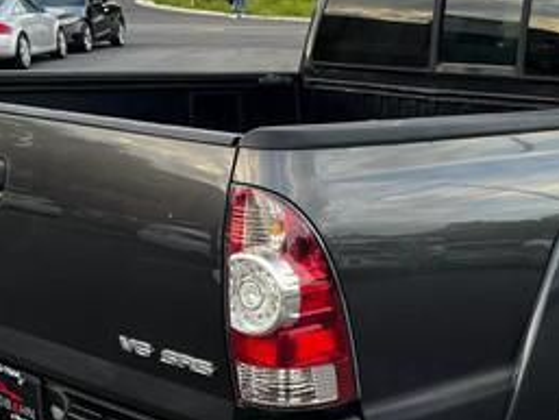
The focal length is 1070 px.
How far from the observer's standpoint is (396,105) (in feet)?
13.2

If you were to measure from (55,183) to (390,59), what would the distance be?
81.7 inches

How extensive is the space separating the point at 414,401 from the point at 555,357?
1.43 ft

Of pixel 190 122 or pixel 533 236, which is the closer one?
pixel 533 236

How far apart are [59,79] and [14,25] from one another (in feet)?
54.0

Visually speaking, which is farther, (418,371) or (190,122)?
(190,122)

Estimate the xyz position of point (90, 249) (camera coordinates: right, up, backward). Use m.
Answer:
(-0.38, -0.08, -2.25)

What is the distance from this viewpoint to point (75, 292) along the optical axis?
7.61ft

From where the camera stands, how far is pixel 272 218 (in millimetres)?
1944

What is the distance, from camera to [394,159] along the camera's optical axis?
6.92 ft

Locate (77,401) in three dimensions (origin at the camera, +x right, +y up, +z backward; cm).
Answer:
(-44, -42, -240)

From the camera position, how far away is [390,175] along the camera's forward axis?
2.09 m

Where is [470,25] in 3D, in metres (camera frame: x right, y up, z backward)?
(0.68, 0.66, -3.80)

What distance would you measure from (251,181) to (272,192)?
44 millimetres

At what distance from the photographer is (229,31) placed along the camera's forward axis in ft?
107

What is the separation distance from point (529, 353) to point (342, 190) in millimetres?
643

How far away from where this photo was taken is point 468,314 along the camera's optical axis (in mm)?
2207

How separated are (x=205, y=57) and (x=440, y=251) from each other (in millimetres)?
21103

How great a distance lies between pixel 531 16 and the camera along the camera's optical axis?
3.59 m

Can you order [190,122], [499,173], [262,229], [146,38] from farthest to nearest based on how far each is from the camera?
[146,38] → [190,122] → [499,173] → [262,229]

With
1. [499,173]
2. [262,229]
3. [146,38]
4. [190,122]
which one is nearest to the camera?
[262,229]

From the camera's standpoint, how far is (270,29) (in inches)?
1335
